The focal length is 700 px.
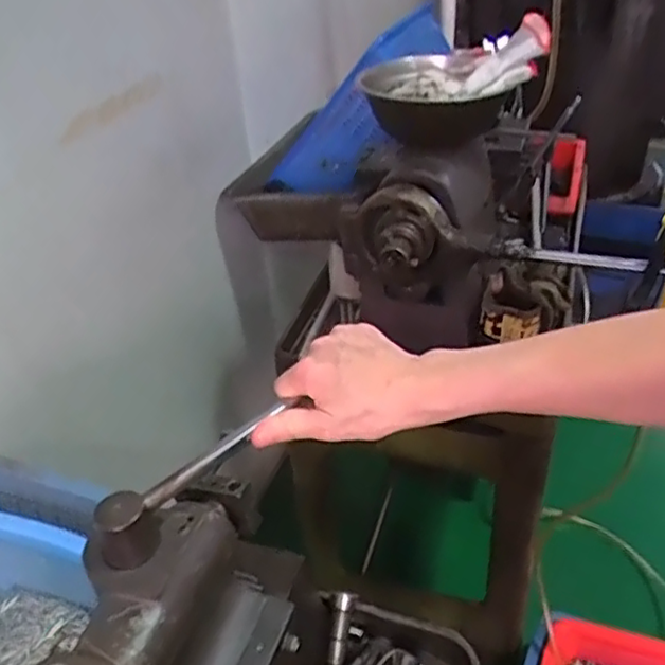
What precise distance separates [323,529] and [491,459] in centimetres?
34.9

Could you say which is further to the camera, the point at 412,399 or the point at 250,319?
the point at 250,319

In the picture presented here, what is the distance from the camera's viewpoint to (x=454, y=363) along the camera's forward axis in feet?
1.41

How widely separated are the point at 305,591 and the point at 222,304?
0.74 meters

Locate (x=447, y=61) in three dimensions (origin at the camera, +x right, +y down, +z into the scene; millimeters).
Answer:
(142, -335, 864)

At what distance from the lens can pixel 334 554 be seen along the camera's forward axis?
1.16 metres

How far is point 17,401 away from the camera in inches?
36.14

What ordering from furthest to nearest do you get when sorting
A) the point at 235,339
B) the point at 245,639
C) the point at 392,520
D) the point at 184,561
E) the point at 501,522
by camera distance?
1. the point at 392,520
2. the point at 235,339
3. the point at 501,522
4. the point at 245,639
5. the point at 184,561

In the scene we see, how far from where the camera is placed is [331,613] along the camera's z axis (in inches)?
24.63

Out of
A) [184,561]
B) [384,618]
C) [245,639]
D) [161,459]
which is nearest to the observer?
[184,561]

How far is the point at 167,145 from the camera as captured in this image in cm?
109.8

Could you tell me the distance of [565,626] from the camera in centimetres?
119.4

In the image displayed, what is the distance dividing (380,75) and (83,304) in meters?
0.53

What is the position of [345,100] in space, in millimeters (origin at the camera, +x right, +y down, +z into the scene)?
(21, -370, 1108)

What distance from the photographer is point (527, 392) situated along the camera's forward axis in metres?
0.41

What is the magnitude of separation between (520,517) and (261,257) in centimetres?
70.9

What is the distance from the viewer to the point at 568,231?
1.20 m

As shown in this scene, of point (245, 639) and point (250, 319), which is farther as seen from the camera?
point (250, 319)

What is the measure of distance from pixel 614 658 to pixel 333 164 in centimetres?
95.7

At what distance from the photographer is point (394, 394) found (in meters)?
0.43

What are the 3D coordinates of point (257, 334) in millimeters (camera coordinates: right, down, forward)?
(-162, 3, 1510)

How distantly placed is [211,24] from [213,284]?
0.43 m

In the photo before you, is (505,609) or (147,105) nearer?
(147,105)
